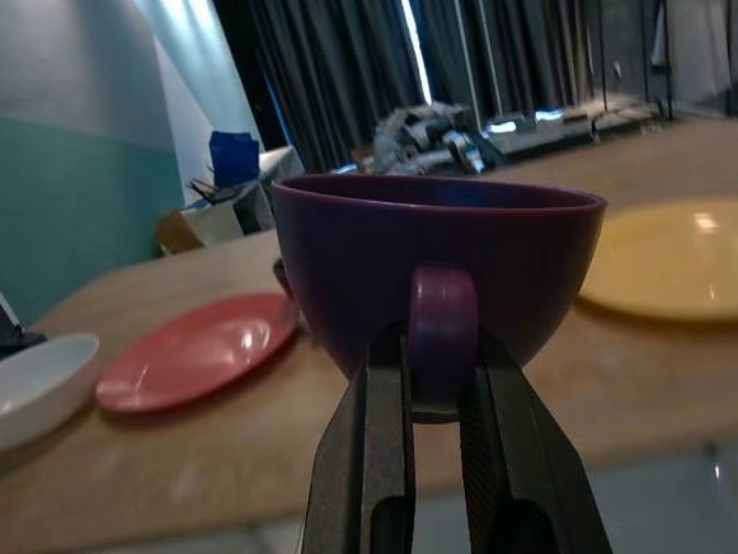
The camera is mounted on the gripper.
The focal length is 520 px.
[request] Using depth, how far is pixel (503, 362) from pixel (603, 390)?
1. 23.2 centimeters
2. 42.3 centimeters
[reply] 1
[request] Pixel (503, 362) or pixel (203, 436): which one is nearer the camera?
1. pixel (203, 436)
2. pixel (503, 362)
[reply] 2
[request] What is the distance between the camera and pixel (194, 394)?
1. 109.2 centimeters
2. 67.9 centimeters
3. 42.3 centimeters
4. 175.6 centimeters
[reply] 3
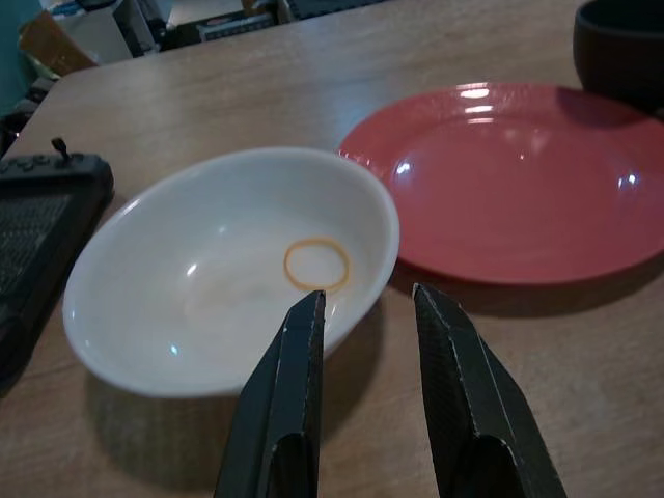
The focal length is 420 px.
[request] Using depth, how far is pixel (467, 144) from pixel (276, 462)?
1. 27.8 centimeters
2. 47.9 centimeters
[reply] 1
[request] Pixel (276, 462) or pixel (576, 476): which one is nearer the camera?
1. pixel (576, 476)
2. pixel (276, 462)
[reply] 2
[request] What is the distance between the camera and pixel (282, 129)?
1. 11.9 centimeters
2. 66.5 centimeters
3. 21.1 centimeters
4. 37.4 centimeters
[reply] 4
